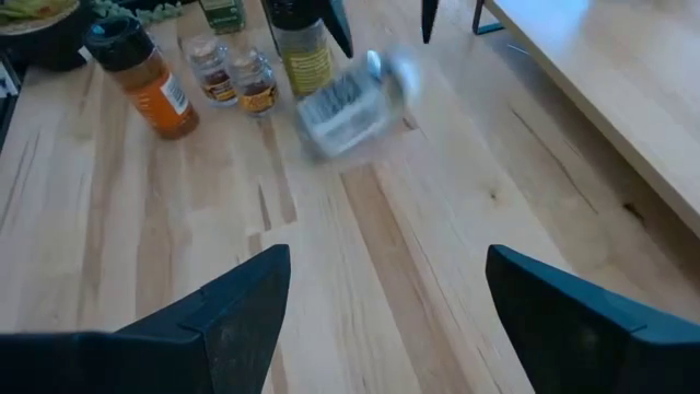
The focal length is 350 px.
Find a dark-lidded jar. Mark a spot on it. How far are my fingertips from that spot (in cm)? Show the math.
Where the fingertips would meet: pixel (391, 260), depth ≈ 10.9 cm
Dark-lidded jar: pixel (120, 45), depth ≈ 26.8 cm
Ahead = object depth − fingertip depth = 26.8 − 10.9 = 15.9 cm
Right of the fingertips ≈ -19.1 cm
Down from the fingertips ≈ -13.7 cm
Total distance = √(ahead² + right² + down²) = √(15.9² + (-19.1)² + (-13.7)²) = 28.4 cm
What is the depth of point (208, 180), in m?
0.318
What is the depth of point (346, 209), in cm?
29.0
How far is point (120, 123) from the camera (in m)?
0.370
